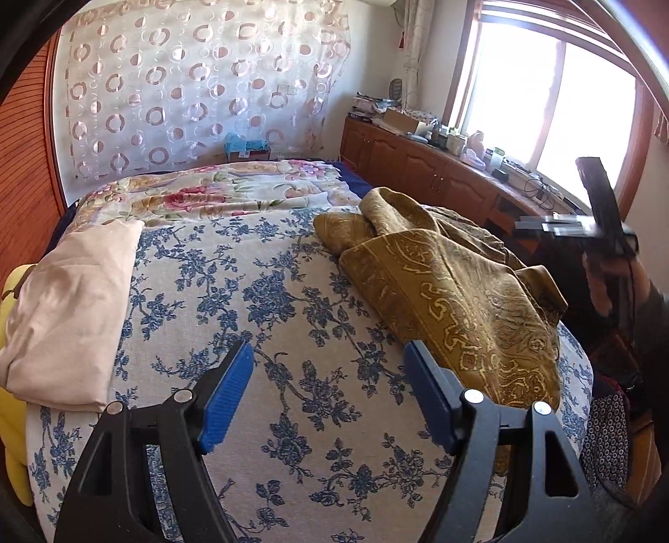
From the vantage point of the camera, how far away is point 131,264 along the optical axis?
0.726 feet

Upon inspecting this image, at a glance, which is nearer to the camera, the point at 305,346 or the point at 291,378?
the point at 291,378

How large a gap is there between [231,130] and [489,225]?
5.920ft

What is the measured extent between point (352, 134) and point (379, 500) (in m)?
2.252

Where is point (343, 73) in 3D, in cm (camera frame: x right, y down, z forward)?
(12.9, -168.2, 158.3)

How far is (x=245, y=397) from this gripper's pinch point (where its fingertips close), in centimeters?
8.0

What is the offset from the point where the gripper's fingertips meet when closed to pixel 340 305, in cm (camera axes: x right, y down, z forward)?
(1.2, -1.3, 11.2)

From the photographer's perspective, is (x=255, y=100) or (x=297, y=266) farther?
(x=255, y=100)

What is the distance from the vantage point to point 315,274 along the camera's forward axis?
0.269m

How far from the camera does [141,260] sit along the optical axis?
0.794 feet

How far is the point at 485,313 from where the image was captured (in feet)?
0.685

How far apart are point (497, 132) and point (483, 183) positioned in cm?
64.8

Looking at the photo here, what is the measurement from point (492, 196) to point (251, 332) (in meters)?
1.399

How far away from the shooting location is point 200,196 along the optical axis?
2.901 feet

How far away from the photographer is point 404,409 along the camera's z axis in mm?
173

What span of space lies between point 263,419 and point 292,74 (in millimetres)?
2081

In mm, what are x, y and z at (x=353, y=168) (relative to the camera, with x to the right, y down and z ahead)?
(212, -952, 2027)

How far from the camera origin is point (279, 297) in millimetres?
237

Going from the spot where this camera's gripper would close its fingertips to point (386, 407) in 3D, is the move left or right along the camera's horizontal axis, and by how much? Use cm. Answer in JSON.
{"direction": "right", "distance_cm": 4.4}

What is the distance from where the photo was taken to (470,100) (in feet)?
4.479

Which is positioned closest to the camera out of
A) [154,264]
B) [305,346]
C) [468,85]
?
[305,346]

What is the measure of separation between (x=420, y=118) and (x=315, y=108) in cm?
81.5

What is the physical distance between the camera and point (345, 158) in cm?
206.7

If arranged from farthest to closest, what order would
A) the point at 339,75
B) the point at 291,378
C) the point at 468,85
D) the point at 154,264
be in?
the point at 339,75, the point at 468,85, the point at 154,264, the point at 291,378

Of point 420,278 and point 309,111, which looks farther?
point 309,111

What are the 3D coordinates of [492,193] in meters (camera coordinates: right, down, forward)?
(0.874, -0.467, 1.112)

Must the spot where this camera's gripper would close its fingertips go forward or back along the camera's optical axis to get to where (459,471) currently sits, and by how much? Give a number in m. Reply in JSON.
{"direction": "back", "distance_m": 0.087}
